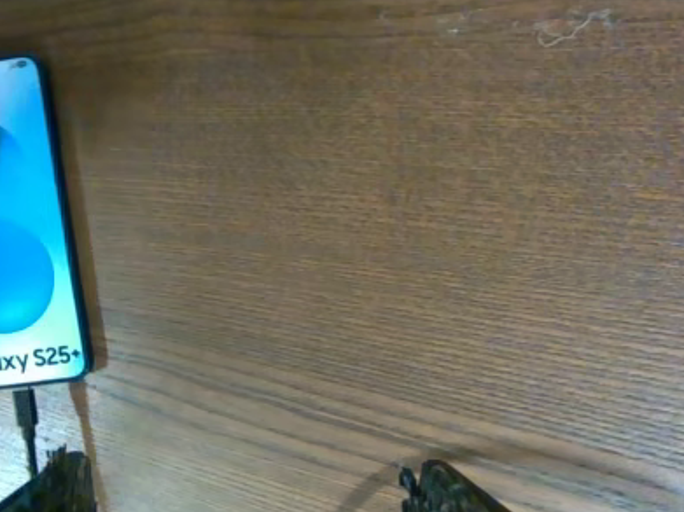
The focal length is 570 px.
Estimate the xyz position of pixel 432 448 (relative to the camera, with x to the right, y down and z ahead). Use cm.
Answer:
(3.4, 7.3, 22.0)

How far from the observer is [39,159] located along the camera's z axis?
25.1 centimetres

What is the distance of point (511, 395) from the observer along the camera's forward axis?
0.21m

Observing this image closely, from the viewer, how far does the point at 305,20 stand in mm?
220

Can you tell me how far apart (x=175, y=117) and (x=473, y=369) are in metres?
0.16

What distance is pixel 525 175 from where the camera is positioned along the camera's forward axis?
20.2 centimetres

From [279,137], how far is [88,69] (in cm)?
10.4

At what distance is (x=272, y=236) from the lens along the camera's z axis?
23.2cm

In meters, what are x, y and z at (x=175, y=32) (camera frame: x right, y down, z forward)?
(-0.071, -0.096, 0.238)

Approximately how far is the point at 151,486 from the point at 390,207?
0.584 feet

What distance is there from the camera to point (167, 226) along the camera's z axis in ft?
0.81

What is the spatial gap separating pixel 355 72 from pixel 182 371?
148 mm

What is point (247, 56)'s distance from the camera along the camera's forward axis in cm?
22.9

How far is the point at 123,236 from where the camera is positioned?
255 millimetres

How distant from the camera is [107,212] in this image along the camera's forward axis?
10.12 inches

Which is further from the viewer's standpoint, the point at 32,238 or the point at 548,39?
the point at 32,238

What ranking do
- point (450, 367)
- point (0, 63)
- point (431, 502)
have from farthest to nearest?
point (0, 63)
point (450, 367)
point (431, 502)

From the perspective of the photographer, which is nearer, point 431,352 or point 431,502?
point 431,502

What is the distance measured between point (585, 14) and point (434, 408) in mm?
141

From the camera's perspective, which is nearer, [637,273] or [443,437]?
[637,273]

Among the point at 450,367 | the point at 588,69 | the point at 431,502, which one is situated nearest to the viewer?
the point at 431,502

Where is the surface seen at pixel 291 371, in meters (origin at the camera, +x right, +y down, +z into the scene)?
(-0.022, 0.048, 0.235)

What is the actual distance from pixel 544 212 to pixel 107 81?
193 mm
